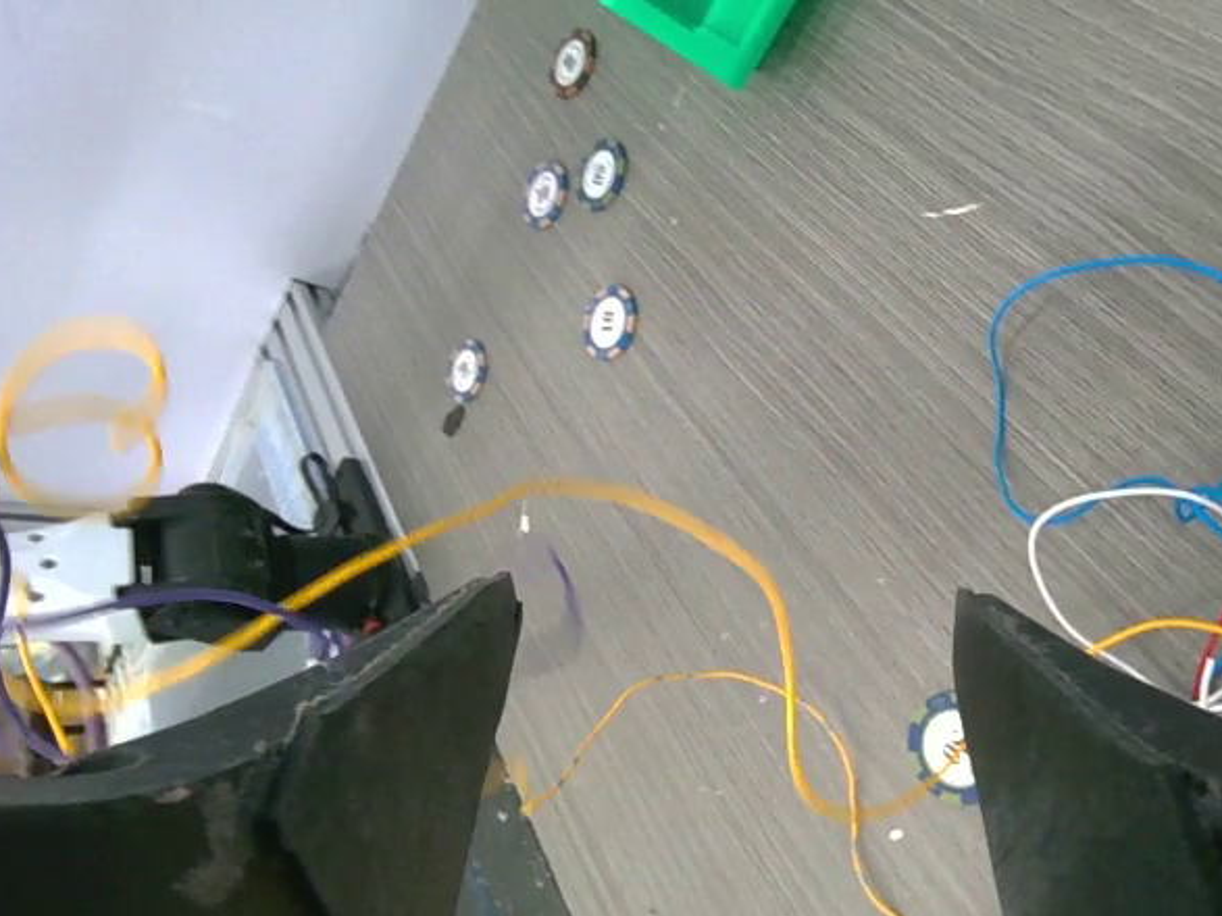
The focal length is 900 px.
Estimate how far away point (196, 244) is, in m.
0.704
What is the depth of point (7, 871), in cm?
4.9
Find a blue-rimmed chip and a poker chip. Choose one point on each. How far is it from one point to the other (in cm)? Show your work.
Blue-rimmed chip: pixel (544, 196), depth ≈ 53.2 cm
Poker chip: pixel (935, 729), depth ≈ 33.2 cm
Gap across the image ≈ 32.6 cm
Depth gap = 53.2 - 33.2 = 20.0 cm
Total distance = √(gap across the image² + depth gap²) = √(32.6² + 20.0²) = 38.2 cm
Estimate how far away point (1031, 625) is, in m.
0.123
